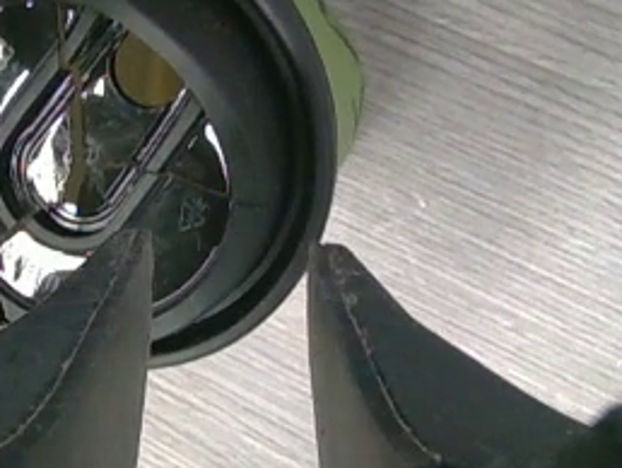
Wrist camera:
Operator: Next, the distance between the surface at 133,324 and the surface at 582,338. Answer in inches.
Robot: 7.1 in
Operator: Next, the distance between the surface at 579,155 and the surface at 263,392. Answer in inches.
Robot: 4.7 in
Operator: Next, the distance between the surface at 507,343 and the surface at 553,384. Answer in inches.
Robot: 0.7 in
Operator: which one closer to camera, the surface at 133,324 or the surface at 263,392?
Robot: The surface at 133,324
